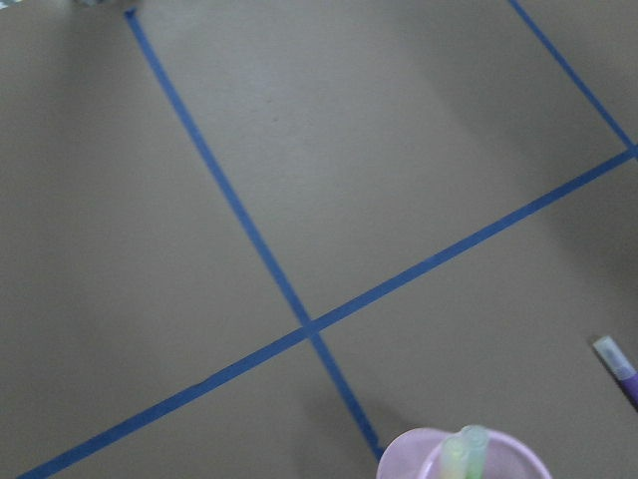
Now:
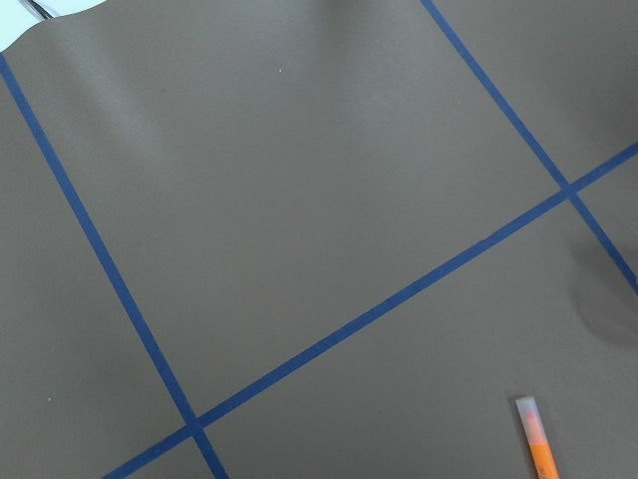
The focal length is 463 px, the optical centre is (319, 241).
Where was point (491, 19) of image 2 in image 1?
[279, 119]
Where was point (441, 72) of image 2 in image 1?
[210, 171]
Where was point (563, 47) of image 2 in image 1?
[353, 155]
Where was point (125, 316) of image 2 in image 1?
out of view
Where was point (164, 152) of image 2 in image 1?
out of view
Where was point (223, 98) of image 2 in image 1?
out of view
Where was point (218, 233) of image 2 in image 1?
out of view
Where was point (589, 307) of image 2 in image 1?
[335, 461]
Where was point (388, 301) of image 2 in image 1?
[90, 441]
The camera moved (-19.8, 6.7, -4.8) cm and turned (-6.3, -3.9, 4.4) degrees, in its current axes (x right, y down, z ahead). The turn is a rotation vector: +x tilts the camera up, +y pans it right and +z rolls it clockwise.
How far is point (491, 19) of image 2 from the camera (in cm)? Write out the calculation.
Match in image 1: (279, 119)
Lens distortion: small
Without the rotation = (279, 119) rotated by (6.3, 3.9, -4.4) degrees = (298, 66)
Parallax in x = 298 - 491 = -193 px
Pixels from centre = 298 - 319 = -21 px
Depth = (focal length * move right - pixels from centre * move ahead) / parallax = (463 * (-19.8) - (-21) * (-4.8)) / (-193) = (-9167.4 - 100.8) / (-193) = -9268.2 / (-193) = 48.0 cm
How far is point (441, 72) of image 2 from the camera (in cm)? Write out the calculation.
Match in image 1: (210, 171)
Lens distortion: small
Without the rotation = (210, 171) rotated by (6.3, 3.9, -4.4) degrees = (234, 127)
Parallax in x = 234 - 441 = -207 px
Pixels from centre = 234 - 319 = -85 px
Depth = (focal length * move right - pixels from centre * move ahead) / parallax = (463 * (-19.8) - (-85) * (-4.8)) / (-207) = (-9167.4 - 408) / (-207) = -9575.4 / (-207) = 46.3 cm
